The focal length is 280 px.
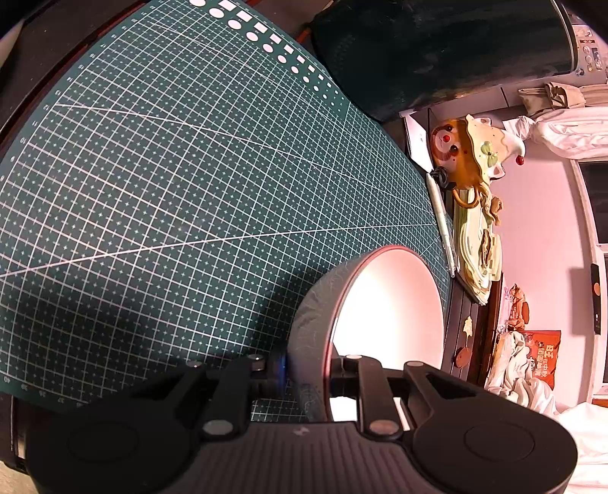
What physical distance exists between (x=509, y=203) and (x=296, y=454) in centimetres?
168.1

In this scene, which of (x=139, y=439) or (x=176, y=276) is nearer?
(x=139, y=439)

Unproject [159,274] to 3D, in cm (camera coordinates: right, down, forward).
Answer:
(-8.5, -1.2, 11.5)

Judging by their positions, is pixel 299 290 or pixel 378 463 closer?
pixel 378 463

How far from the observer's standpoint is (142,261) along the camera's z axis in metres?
0.108

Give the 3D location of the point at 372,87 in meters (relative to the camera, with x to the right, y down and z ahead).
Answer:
(0.039, -0.204, 0.201)

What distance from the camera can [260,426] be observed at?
61mm

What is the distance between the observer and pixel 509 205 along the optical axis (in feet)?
4.091

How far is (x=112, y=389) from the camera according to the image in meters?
0.095

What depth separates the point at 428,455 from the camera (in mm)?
50

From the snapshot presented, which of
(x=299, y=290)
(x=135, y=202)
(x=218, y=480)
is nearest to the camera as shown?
(x=218, y=480)

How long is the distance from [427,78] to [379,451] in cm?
28.4

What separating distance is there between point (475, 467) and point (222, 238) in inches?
5.88

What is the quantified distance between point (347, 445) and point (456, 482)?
0.027 meters

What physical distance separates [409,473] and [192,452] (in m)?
0.048

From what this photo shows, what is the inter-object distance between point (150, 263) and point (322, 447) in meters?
0.115

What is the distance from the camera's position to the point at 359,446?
0.056m

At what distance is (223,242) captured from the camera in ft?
0.456

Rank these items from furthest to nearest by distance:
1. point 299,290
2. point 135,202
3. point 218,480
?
1. point 299,290
2. point 135,202
3. point 218,480

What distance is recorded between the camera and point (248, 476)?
0.147 feet

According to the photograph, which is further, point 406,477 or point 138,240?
point 138,240

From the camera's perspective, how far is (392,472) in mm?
48

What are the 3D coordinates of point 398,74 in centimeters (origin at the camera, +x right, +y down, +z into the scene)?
(6.1, -20.6, 18.0)
